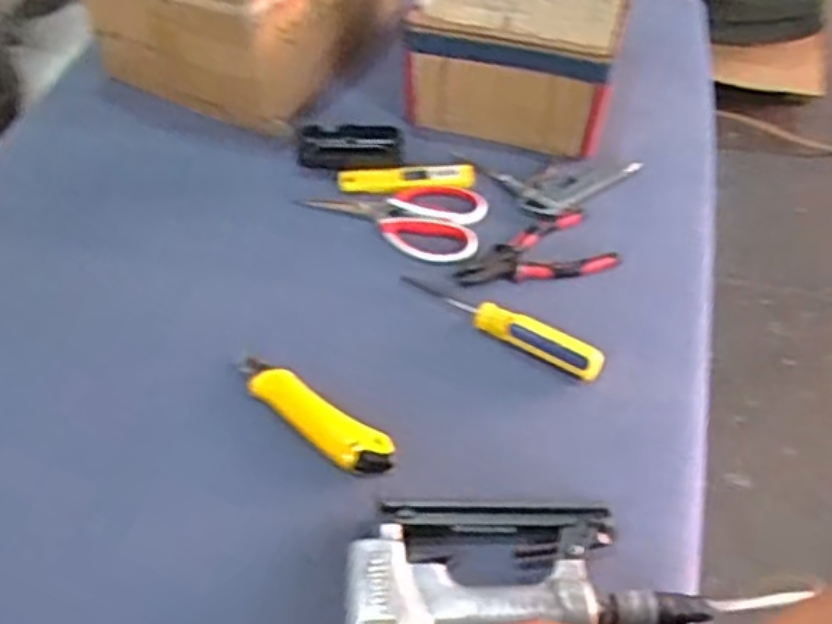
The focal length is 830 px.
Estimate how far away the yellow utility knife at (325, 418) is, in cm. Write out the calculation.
Opposite edges: (238, 368), (390, 470)
Actual size across the view: about 14.9 cm
Size in the image = sqrt((390 - 238)^2 + (470 - 368)^2) = 183 px
Distance from the camera = focal length * actual size / size in the image = 830 * 14.9 / 183 = 67.6 cm
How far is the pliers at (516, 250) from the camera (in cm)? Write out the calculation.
Opposite edges: (462, 286), (613, 252)
Actual size across the view: about 14.8 cm
Size in the image = sqrt((613 - 462)^2 + (286 - 252)^2) = 155 px
Distance from the camera = focal length * actual size / size in the image = 830 * 14.8 / 155 = 79.3 cm
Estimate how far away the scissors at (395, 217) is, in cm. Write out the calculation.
Opposite edges: (299, 202), (477, 223)
Actual size across the view: about 17.8 cm
Size in the image = sqrt((477 - 299)^2 + (223 - 202)^2) = 179 px
Distance from the camera = focal length * actual size / size in the image = 830 * 17.8 / 179 = 82.5 cm
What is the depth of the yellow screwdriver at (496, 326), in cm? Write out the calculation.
Opposite edges: (404, 275), (601, 371)
Actual size across the view: about 19.4 cm
Size in the image = sqrt((601 - 404)^2 + (371 - 275)^2) = 219 px
Distance from the camera = focal length * actual size / size in the image = 830 * 19.4 / 219 = 73.5 cm
